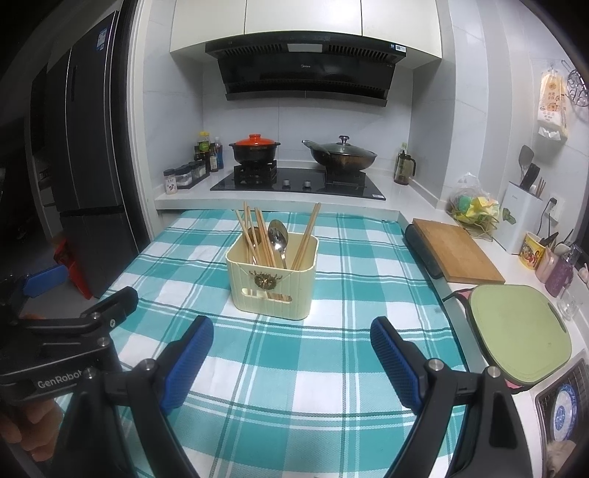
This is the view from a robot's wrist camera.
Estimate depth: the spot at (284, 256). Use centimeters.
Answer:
46.3 cm
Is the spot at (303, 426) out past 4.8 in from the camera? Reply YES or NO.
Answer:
YES
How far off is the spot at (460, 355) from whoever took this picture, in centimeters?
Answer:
32.2 cm
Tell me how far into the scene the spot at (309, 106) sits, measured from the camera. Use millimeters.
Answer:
1069 mm
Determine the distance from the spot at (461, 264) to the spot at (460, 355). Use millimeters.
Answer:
233 mm
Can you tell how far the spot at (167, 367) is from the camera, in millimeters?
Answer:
75 mm
